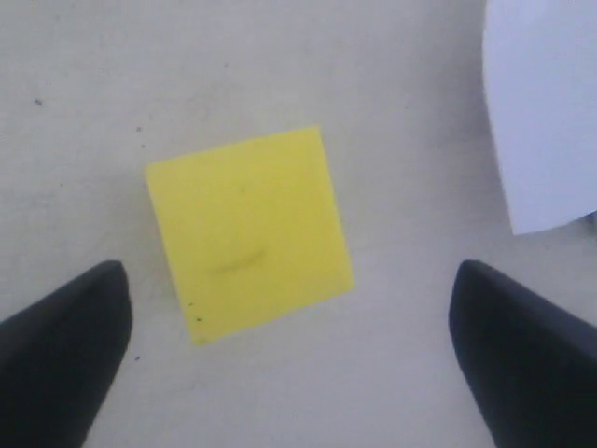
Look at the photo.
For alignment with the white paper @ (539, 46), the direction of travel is right.
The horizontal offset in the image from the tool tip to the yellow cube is 0.5 inches to the left.
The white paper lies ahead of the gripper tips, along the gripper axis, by 4.7 inches.
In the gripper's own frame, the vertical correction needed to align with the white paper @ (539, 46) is 2.5 inches up.
